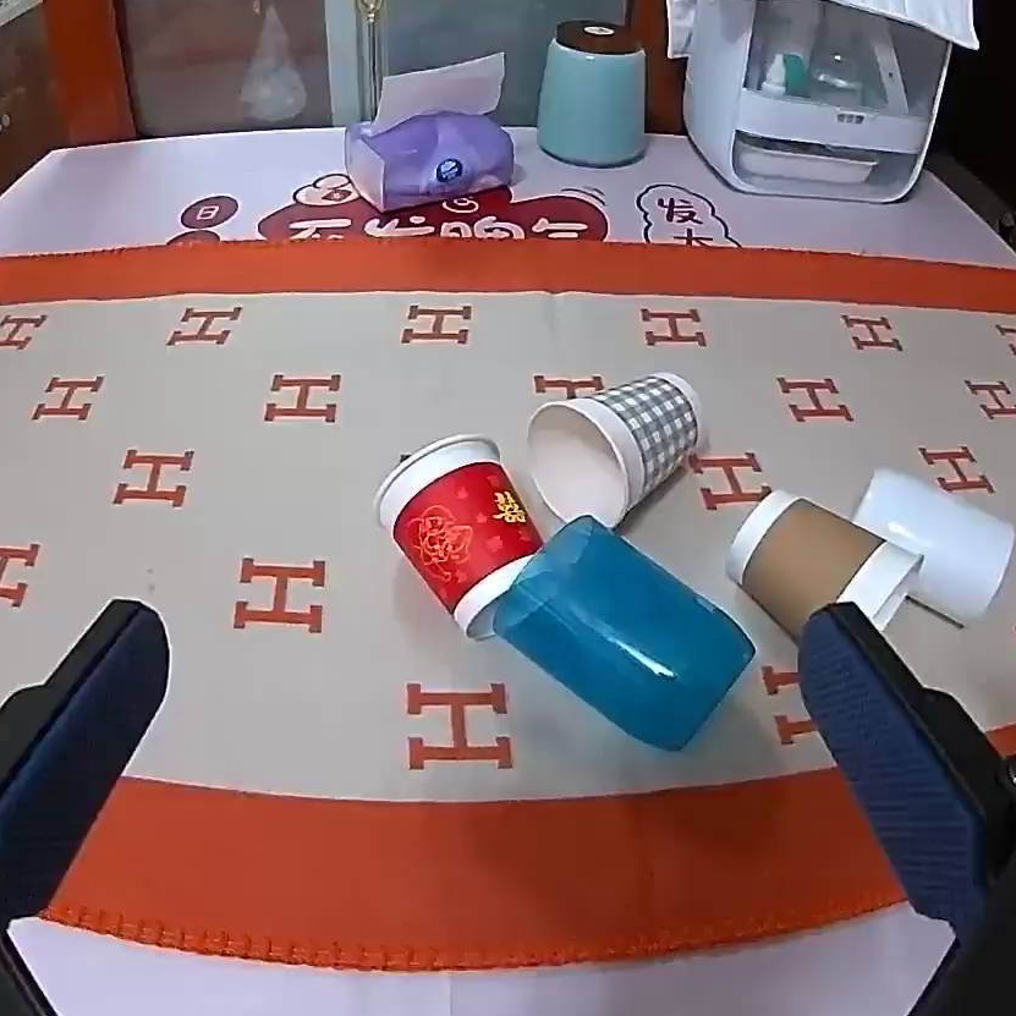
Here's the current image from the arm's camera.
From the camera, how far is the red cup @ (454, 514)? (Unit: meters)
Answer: Approximately 0.33 meters.
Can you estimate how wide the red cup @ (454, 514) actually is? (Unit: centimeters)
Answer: 6 centimeters
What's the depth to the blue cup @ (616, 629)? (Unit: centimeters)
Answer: Close to 30 centimeters.
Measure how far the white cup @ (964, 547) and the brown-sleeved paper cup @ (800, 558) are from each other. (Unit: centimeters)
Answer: I get 10 centimeters.
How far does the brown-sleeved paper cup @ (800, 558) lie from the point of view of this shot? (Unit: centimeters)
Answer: 32 centimeters from the camera.
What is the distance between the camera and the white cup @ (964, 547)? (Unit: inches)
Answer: The depth is 13 inches.
